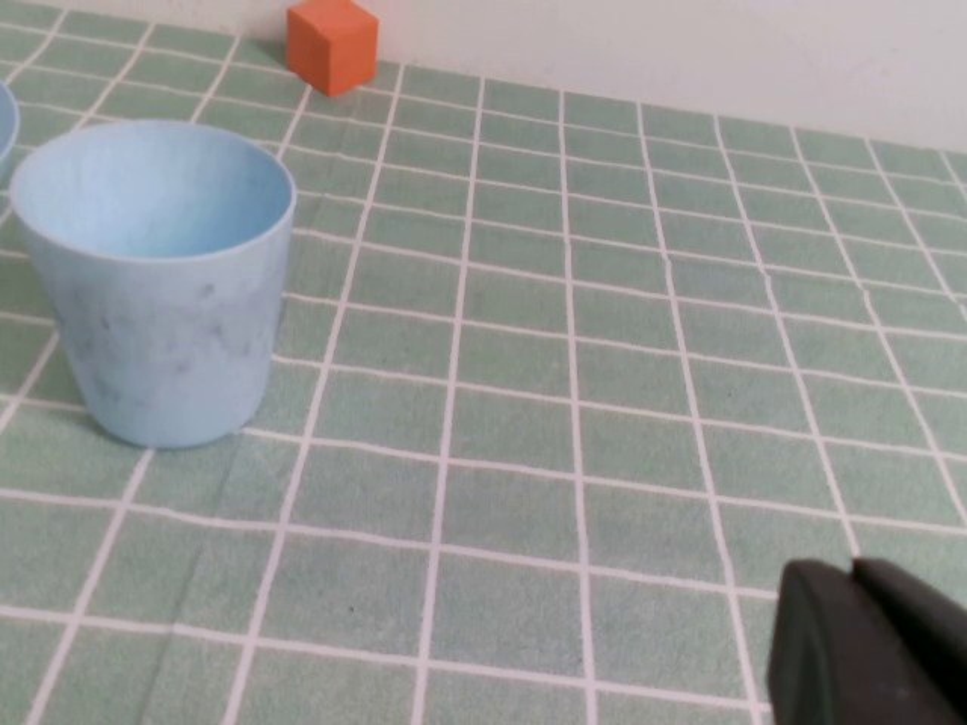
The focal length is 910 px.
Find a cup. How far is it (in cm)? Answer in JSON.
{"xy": [156, 278], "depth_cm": 25.8}
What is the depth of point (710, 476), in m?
0.353
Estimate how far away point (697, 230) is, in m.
0.491
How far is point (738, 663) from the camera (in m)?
0.293
